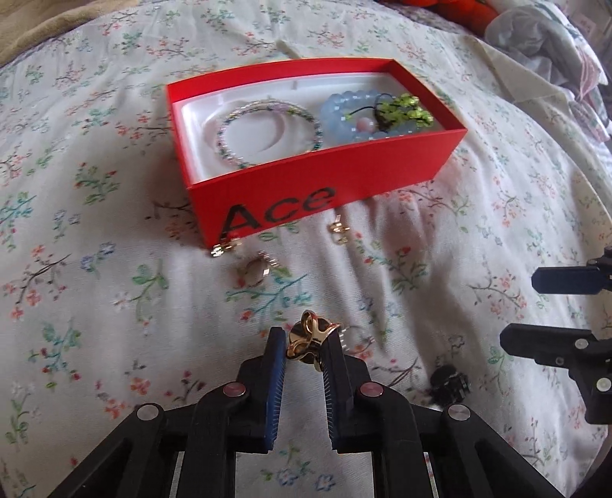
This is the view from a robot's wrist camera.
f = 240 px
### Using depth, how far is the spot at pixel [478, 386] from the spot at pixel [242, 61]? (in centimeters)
Just about 38.0 centimeters.

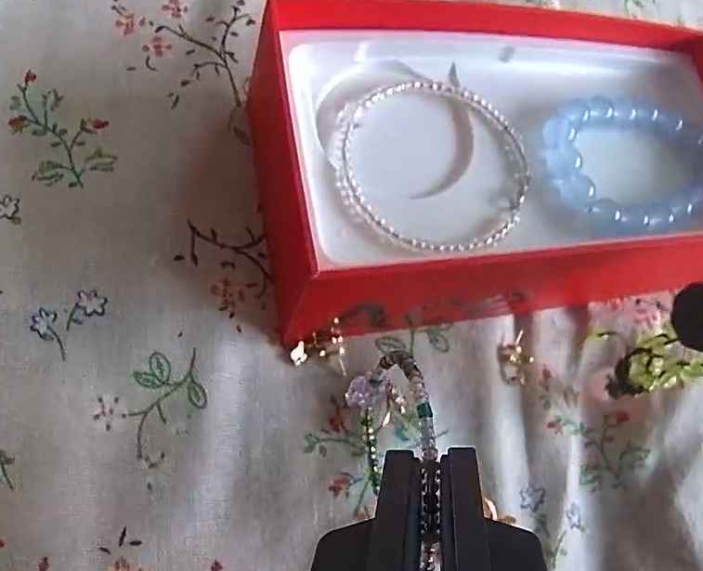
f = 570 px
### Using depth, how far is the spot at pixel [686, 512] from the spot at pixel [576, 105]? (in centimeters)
Just about 15.3 centimeters.

